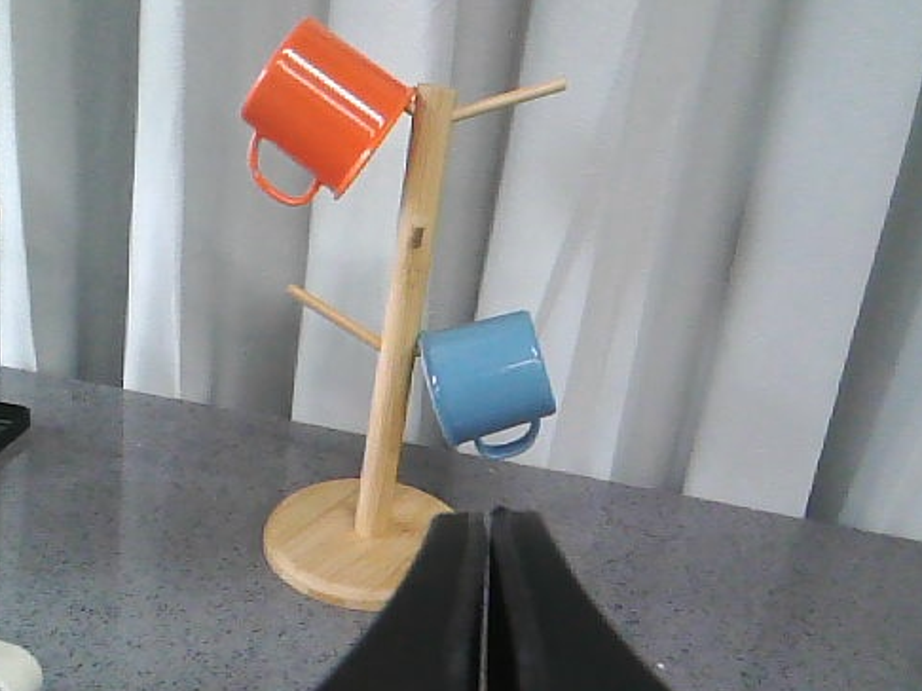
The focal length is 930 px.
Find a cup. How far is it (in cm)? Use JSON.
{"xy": [323, 101], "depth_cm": 47.0}
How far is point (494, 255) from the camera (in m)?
0.691
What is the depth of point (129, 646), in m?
0.485
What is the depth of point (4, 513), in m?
0.570
